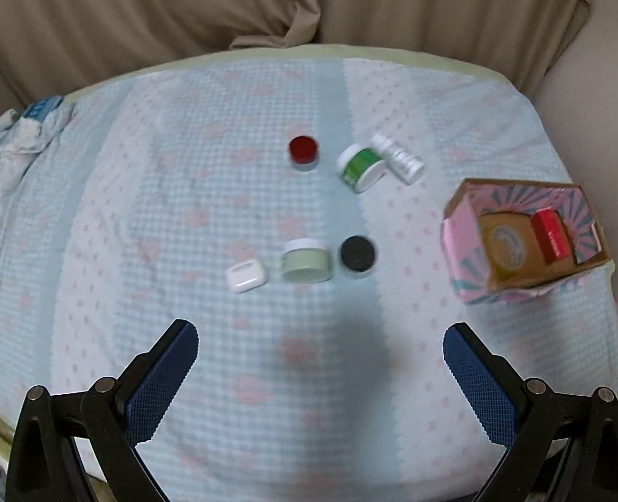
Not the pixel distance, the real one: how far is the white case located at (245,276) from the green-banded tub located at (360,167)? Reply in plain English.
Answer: About 0.26 meters, straight-line.
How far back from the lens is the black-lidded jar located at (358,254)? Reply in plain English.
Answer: It's about 0.44 meters away.
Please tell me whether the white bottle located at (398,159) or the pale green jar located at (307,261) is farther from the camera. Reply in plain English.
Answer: The white bottle sits farther back.
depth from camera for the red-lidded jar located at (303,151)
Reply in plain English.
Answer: Looks like 0.52 meters.
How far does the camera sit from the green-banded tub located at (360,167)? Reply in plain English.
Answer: The green-banded tub located at (360,167) sits about 0.48 meters away.
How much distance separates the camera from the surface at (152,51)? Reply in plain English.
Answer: I'd say 0.71 meters.
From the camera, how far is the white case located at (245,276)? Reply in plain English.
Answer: Somewhere near 0.46 meters.
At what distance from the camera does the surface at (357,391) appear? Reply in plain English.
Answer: Roughly 0.39 meters.
